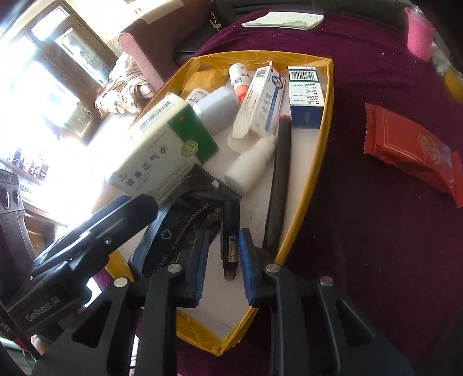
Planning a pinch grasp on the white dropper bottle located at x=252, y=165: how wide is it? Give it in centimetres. about 2.5 cm
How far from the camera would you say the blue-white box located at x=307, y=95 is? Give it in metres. about 0.138 m
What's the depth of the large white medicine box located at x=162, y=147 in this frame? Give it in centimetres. about 14.0 cm
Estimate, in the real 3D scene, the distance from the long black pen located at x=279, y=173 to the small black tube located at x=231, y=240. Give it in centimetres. about 6.7 cm
